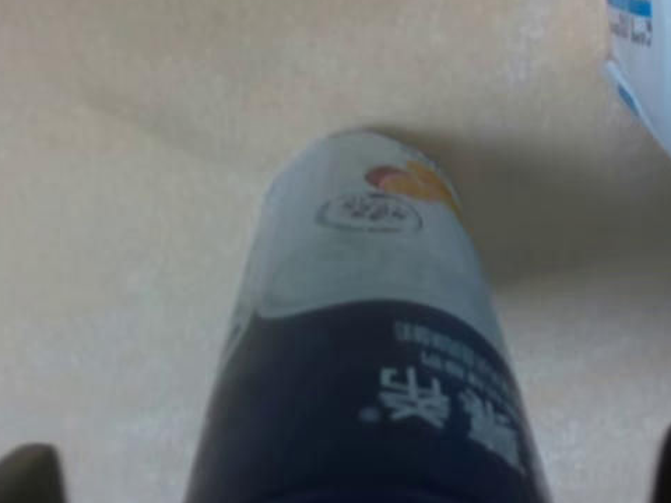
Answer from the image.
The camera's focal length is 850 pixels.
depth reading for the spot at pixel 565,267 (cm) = 22.3
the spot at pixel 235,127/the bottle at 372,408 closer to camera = bottle at 372,408
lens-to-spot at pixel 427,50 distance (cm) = 20.4
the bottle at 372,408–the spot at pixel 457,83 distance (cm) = 12.7
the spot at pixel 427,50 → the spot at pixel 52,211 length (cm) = 10.3
